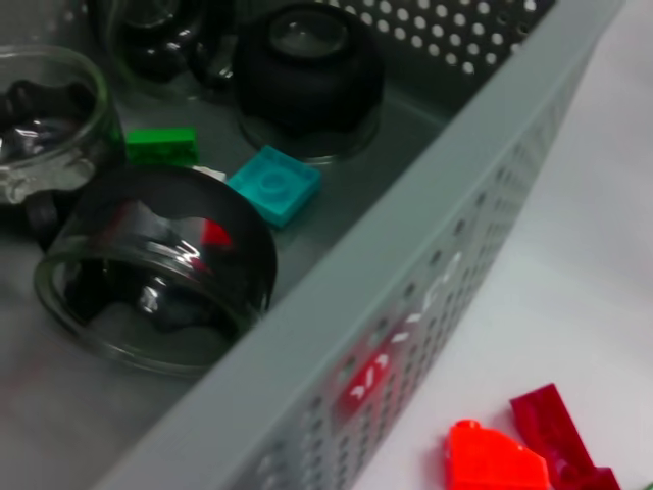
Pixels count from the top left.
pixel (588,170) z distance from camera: 30.8 cm.
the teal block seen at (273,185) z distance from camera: 28.3 cm.
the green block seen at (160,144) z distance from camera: 29.4 cm.
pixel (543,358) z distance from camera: 24.6 cm.
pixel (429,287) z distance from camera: 13.7 cm.
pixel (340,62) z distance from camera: 28.0 cm.
